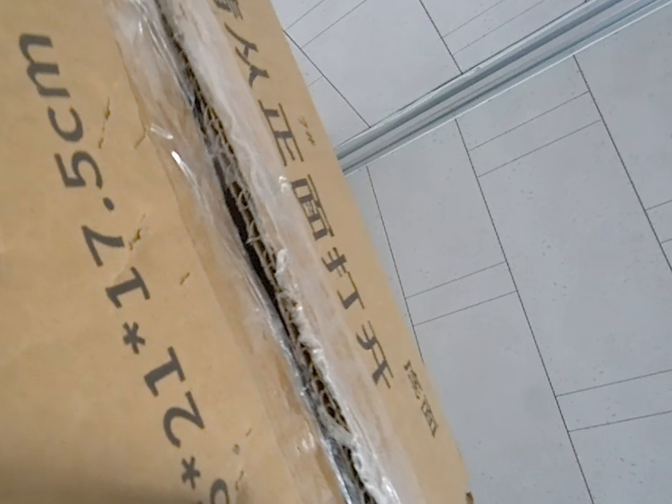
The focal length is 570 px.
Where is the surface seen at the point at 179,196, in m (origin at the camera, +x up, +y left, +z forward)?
(0.011, 0.034, 0.124)

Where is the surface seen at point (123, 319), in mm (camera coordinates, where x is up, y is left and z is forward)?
(-11, 37, 96)

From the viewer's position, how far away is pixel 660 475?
2.324ft

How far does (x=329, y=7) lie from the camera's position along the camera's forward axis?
0.71 meters

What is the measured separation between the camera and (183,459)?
0.316 feet

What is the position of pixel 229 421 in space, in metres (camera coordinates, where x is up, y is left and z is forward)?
(-0.032, 0.021, 0.112)

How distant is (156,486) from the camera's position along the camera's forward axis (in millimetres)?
89

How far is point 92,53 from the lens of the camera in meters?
0.12

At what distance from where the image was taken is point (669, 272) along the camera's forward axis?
2.495 ft

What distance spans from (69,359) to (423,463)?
12.9 centimetres

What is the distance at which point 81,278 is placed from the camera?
0.297 ft

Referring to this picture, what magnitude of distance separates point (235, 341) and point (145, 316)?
2.7 centimetres

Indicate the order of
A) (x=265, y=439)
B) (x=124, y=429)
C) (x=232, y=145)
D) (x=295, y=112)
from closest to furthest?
(x=124, y=429) < (x=265, y=439) < (x=232, y=145) < (x=295, y=112)

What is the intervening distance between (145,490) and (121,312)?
0.03 meters

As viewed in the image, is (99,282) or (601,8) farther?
(601,8)

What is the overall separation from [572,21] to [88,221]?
2.745 ft

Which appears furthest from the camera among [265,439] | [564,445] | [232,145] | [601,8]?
[601,8]

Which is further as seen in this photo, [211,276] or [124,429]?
[211,276]

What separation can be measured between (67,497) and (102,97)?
0.07 meters

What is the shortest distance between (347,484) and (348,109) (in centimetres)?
76.4

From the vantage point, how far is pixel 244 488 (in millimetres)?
109

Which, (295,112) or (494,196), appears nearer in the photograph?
(295,112)

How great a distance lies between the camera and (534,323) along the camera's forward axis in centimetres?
79.4
